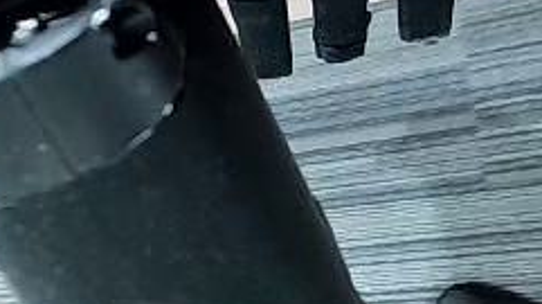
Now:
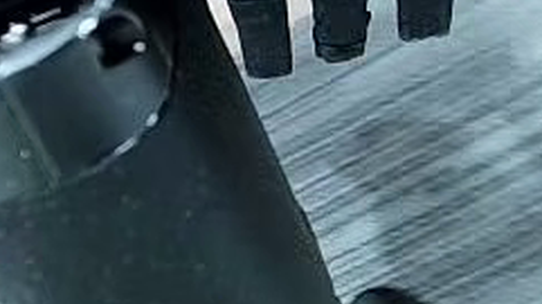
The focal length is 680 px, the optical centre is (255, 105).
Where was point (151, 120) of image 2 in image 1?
moved
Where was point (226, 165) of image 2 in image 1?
on the gripper
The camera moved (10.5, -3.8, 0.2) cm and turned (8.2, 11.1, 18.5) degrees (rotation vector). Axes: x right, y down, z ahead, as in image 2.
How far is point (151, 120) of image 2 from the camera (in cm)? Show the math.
In image 1: it moved, so can't triangulate
Depth by eye ~ 6.2 cm
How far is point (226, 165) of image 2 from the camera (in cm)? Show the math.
In image 1: it moves with the camera, so can't triangulate
Depth by eye ~ 6.9 cm
